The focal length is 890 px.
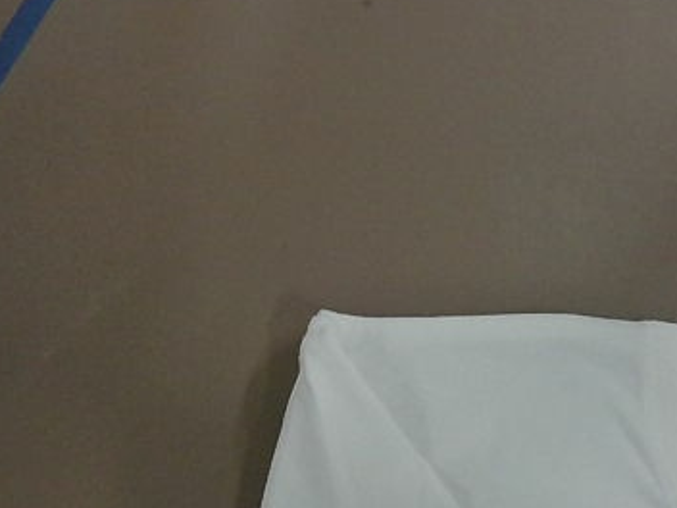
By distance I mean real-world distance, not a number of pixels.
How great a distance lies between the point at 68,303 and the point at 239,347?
61mm

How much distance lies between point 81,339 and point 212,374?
0.151 feet

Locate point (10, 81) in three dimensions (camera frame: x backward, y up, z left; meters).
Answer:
(-0.344, 0.064, 0.123)

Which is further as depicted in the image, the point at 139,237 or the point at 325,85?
the point at 325,85

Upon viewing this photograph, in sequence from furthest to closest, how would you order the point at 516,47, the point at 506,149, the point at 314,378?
1. the point at 516,47
2. the point at 506,149
3. the point at 314,378

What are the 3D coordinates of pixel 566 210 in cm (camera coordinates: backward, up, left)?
(-38.8, 1.9, -9.9)

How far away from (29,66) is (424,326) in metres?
0.180

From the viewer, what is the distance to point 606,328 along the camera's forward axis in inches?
14.41

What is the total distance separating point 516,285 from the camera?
0.364 m

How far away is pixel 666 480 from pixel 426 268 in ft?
0.409

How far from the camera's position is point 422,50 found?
15.99 inches

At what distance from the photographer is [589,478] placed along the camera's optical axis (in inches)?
13.12

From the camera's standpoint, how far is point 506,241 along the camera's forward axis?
37.3 centimetres

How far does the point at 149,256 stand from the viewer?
32.7 centimetres

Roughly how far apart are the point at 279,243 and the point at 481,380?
0.093m

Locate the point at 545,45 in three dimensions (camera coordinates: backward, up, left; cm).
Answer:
(-42.9, 9.8, -9.8)

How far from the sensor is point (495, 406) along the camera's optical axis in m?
0.336

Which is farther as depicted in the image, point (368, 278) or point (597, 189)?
point (597, 189)

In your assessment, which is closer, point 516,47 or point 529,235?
point 529,235

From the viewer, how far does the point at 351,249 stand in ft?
1.152

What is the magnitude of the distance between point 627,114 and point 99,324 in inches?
10.30

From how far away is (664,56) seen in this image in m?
0.447

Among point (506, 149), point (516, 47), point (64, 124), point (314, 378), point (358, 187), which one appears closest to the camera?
point (314, 378)
